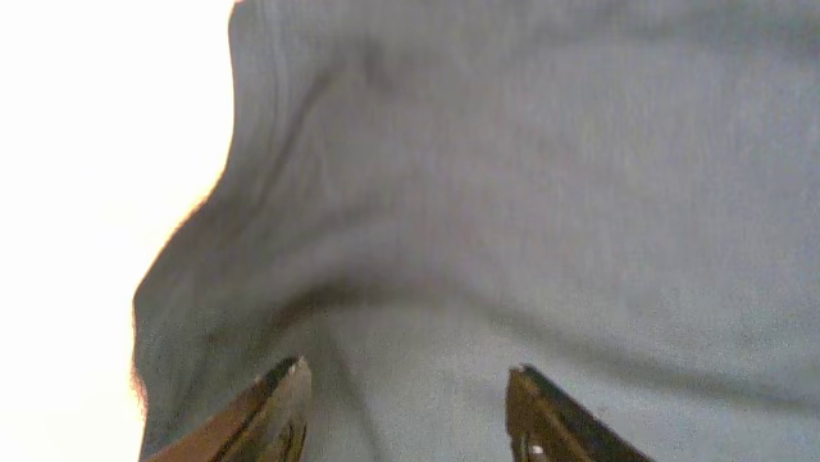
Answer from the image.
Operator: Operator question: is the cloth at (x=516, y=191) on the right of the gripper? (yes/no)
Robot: yes
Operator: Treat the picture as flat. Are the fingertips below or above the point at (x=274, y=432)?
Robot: above
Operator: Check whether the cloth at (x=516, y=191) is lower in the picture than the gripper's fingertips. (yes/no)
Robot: no
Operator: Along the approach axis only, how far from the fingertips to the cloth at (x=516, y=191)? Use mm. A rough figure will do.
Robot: 137 mm
